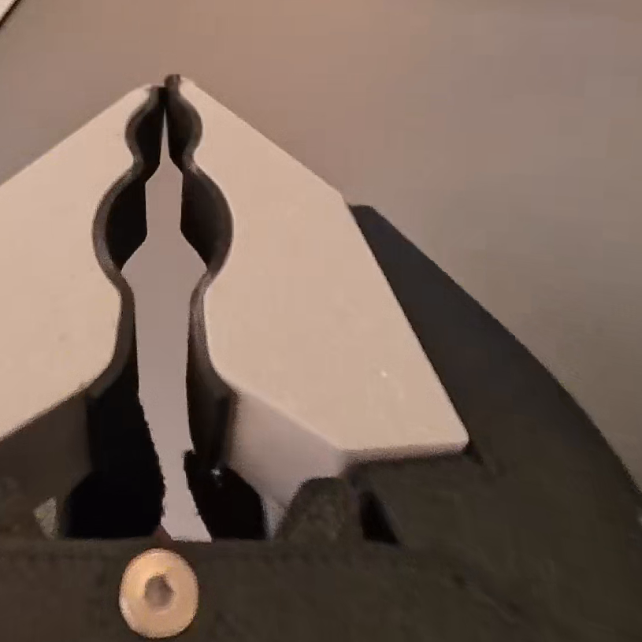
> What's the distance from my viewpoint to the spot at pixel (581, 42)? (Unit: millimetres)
205 millimetres.
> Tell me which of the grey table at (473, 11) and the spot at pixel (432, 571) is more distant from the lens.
The grey table at (473, 11).
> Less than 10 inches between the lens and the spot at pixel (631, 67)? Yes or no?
Yes.
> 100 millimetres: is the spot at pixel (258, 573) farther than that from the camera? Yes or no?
No.
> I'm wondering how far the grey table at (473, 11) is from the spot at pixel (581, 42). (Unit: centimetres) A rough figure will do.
4 centimetres.
